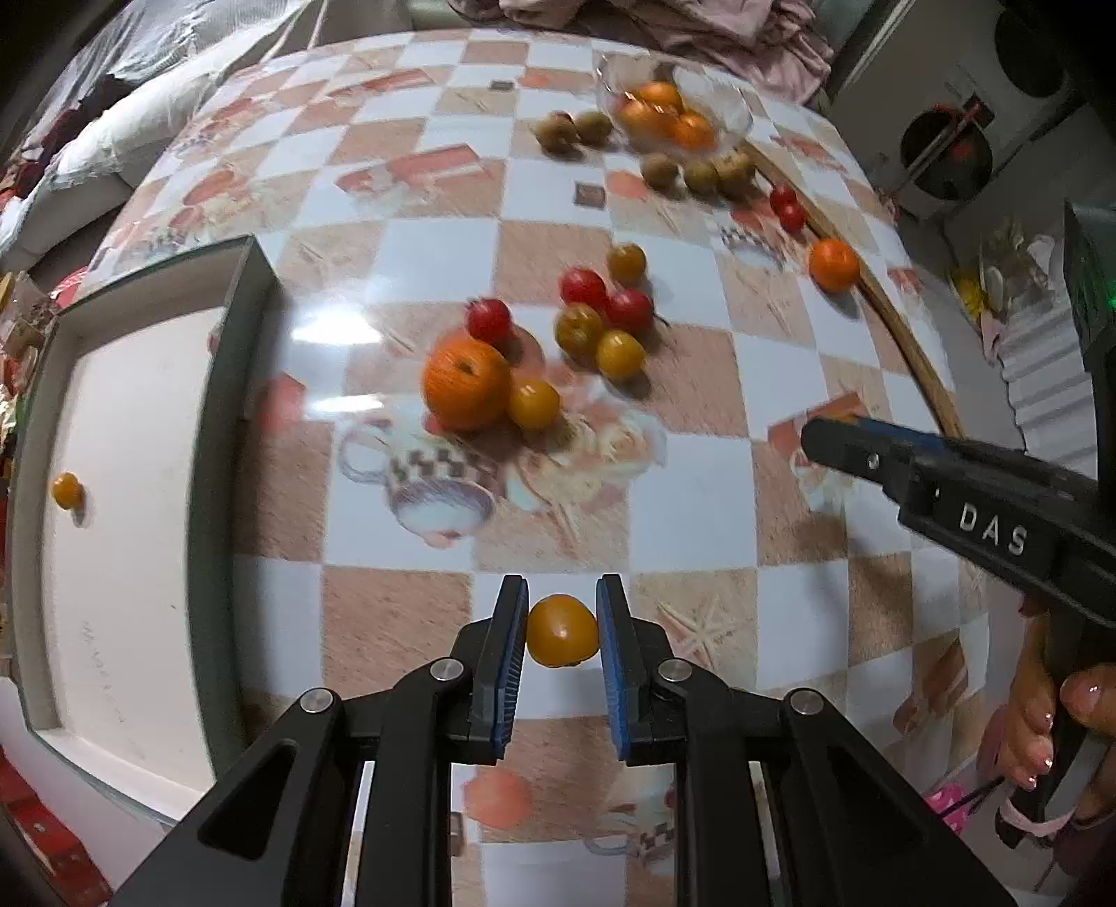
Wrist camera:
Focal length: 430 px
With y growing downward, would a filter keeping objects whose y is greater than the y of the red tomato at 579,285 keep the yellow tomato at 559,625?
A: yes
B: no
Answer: A
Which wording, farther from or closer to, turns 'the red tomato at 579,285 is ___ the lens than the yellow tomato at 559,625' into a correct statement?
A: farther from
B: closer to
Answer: A
